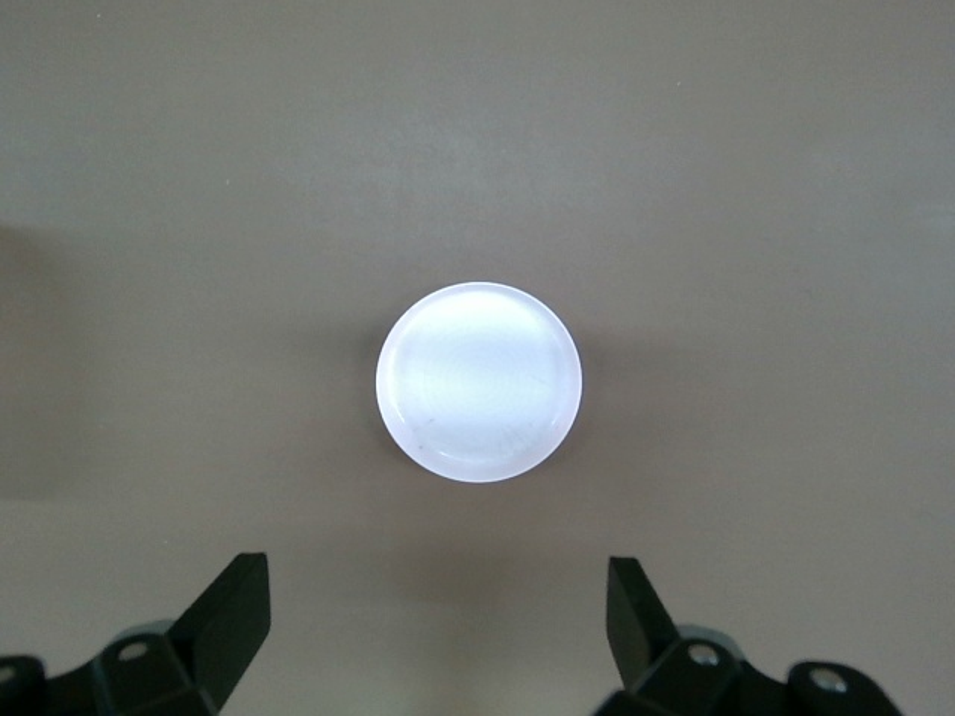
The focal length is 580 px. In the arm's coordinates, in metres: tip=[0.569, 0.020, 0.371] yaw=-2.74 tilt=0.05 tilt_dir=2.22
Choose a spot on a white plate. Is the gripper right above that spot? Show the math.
White plate: at (479, 381)
Spot straight below the gripper: (460, 360)
Offset right in the image ≈ 0.018 m
Offset up in the image ≈ -0.020 m
Image right, in the arm's axes = (cos(yaw), sin(yaw)) = (cos(-2.74), sin(-2.74)) = (-0.920, -0.391)
Image up, in the arm's axes = (-sin(yaw), cos(yaw)) = (0.391, -0.920)
Move = offset right * image right + offset up * image up = 0.018 * (-0.920, -0.391) + (-0.020) * (0.391, -0.920) = (-0.024, 0.011) m
Goal = tip + move = (0.569, 0.020) + (-0.024, 0.011) = (0.545, 0.031) m
Distance to move = sqrt((-0.024)^2 + 0.011^2) = 0.026 m
Lined up (within 0.02 m)? 0.026 >= 0.02, so no
